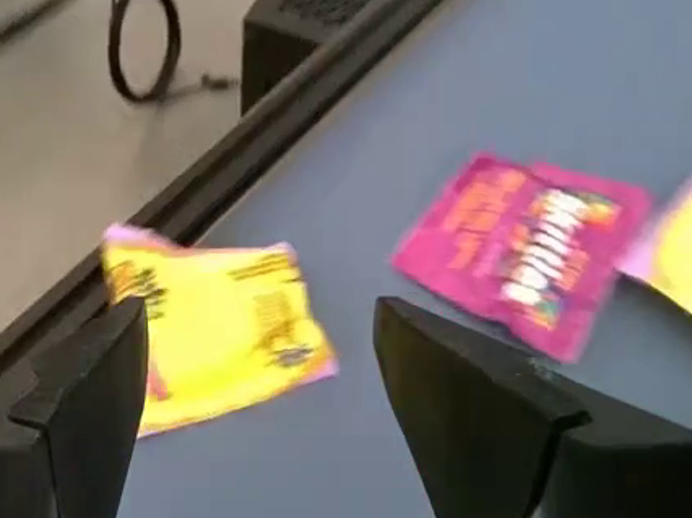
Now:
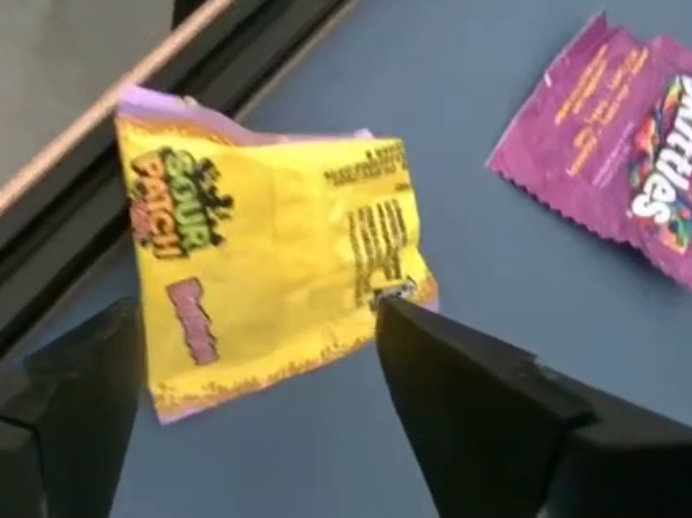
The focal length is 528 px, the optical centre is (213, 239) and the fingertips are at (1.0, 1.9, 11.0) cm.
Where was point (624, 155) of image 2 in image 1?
[496, 251]
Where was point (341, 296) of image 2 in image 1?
[251, 355]
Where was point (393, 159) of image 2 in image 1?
[280, 262]
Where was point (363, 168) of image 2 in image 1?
[255, 268]
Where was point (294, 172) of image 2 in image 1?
[206, 273]
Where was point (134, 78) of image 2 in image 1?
[128, 220]
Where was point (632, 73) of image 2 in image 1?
[510, 192]
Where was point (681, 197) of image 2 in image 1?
[551, 284]
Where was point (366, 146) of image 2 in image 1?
[259, 254]
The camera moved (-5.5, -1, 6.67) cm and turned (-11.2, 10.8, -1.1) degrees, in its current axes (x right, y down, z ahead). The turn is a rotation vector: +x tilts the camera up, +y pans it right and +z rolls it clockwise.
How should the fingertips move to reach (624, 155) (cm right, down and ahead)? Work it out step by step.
Same point in image 1: (496, 251)
Lens distortion: small
With the camera's turn undone = (496, 251) rotated by (11.2, -10.8, 1.1) degrees = (382, 154)
Shift in x = 382 - 624 = -242 px
Pixels from centre = 382 - 213 = 169 px
Depth = (focal length * move right - pixels from centre * move ahead) / shift = (528 * (-5.5) - 169 * 6.67) / (-242) = (-2904 - 1127.23) / (-242) = -4031.23 / (-242) = 16.7 cm
Right of the camera: about 13.2 cm
Down from the camera: about -2.7 cm
Offset = (right, down, depth) - fingertips = (13.2, -2.7, 16.7) - (1.0, 1.9, 11.0) = (12.2, -4.6, 5.7) cm
If I closed now, would that point be between the fingertips? no
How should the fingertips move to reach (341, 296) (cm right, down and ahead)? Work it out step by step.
Same point in image 1: (251, 355)
Lens distortion: small
With the camera's turn undone = (251, 355) rotated by (11.2, -10.8, 1.1) degrees = (150, 250)
Shift in x = 150 - 341 = -191 px
Pixels from centre = 150 - 213 = -63 px
Depth = (focal length * move right - pixels from centre * move ahead) / shift = (528 * (-5.5) - (-63) * 6.67) / (-191) = (-2904 - (-420.21)) / (-191) = -2483.79 / (-191) = 13.0 cm
Right of the camera = (x - centre x) * depth / focal length = (341 - 213) * 13.0 / 528 = 3.2 cm
Down from the camera = (y - centre y) * depth / focal length = (296 - 239) * 13.0 / 528 = 1.4 cm
Offset = (right, down, depth) - fingertips = (3.2, 1.4, 13.0) - (1.0, 1.9, 11.0) = (2.2, -0.5, 2.0) cm
If I closed now, would that point be between the fingertips? no
